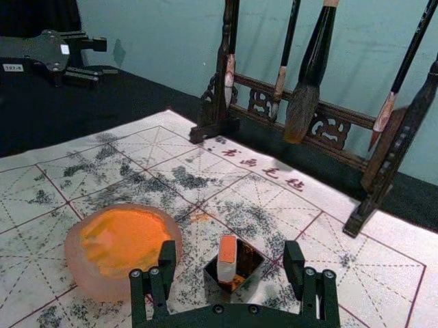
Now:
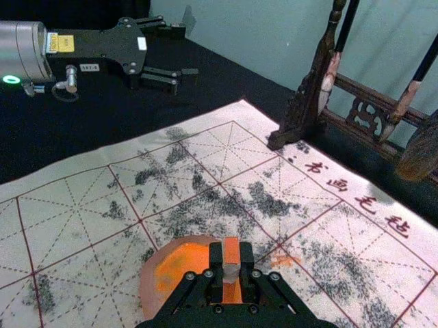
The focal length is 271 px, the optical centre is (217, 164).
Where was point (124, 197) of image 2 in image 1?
[52, 186]
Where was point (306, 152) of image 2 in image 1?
[223, 143]
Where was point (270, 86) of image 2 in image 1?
[194, 100]
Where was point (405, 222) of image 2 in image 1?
[301, 181]
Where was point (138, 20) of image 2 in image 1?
[62, 33]
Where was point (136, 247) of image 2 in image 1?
[63, 223]
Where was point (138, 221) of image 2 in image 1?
[66, 203]
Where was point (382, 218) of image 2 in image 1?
[283, 180]
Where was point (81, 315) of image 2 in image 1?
[3, 279]
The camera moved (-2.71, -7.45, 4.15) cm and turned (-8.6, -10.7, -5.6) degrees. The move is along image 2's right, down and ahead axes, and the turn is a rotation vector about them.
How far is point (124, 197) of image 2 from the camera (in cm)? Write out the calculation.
In image 1: (52, 186)
Lens distortion: small
With the camera's turn undone = (52, 186) rotated by (8.6, 10.7, 5.6) degrees = (115, 133)
Parallax in y = 133 - 197 = -64 px
Pixels from centre = 133 - 164 = -31 px
Depth = (focal length · move down - pixels from centre · move ahead) / parallax = (271 · (-7.45) - (-31) · 4.15) / (-64) = (-2018.95 - (-128.65)) / (-64) = -1890.3 / (-64) = 29.5 cm
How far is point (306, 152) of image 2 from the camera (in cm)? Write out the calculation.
In image 1: (223, 143)
Lens distortion: small
With the camera's turn undone = (223, 143) rotated by (8.6, 10.7, 5.6) degrees = (279, 104)
Parallax in y = 104 - 152 = -48 px
Pixels from centre = 104 - 164 = -60 px
Depth = (focal length · move down - pixels from centre · move ahead) / parallax = (271 · (-7.45) - (-60) · 4.15) / (-48) = (-2018.95 - (-249)) / (-48) = -1769.95 / (-48) = 36.9 cm
